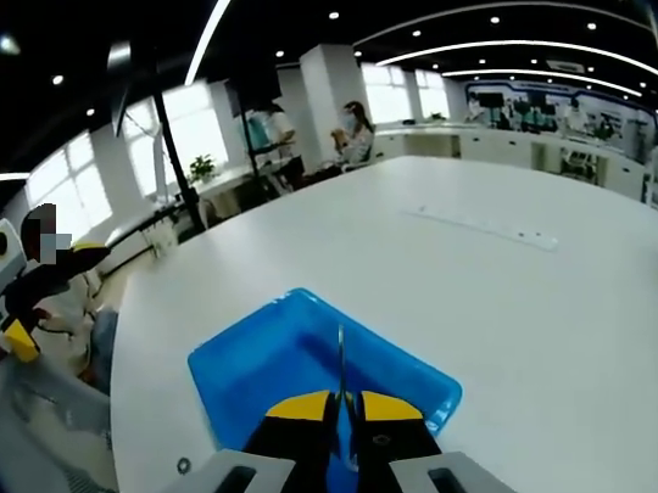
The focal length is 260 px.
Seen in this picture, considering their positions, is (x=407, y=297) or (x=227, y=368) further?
(x=407, y=297)

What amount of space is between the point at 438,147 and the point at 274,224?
134.25 inches

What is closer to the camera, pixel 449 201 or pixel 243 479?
pixel 243 479

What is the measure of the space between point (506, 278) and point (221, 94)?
15.238 feet

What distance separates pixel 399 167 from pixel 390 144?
2.382 m

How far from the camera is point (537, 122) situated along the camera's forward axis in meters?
3.348

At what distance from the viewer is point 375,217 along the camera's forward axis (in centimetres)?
48.6

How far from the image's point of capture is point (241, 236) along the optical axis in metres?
0.559

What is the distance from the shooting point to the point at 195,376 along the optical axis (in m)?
0.155

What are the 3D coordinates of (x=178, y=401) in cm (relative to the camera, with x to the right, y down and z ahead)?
(-15.3, 14.9, 18.9)

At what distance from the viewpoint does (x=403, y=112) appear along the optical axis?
5.345 m

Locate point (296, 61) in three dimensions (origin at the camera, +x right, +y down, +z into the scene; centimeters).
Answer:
(-65.0, -353.0, 392.2)

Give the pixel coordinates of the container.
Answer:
(252,364)

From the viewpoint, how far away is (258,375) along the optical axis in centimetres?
20.4

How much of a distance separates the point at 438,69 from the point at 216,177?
6364 millimetres

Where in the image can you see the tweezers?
(341, 364)

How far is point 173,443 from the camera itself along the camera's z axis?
144 millimetres

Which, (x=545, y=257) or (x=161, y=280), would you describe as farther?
(x=161, y=280)

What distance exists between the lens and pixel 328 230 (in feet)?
1.559
